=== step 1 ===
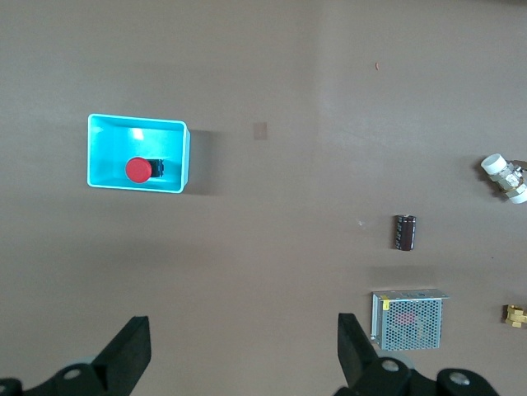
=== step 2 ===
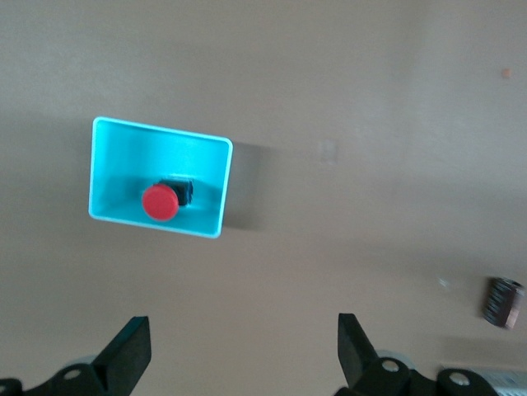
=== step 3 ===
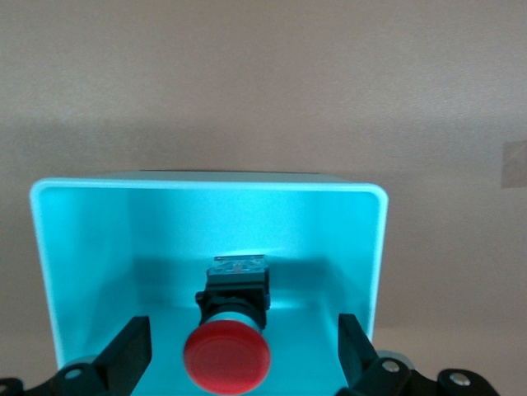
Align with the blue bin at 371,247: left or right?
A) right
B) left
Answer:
A
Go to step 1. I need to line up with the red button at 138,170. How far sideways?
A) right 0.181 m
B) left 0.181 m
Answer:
B
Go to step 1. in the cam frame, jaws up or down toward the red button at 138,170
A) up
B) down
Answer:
A
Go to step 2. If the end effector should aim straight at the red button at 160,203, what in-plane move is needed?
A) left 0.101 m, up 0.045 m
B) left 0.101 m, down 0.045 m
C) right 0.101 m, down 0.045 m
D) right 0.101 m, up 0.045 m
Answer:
A
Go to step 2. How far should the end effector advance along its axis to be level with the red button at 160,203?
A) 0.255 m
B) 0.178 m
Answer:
B
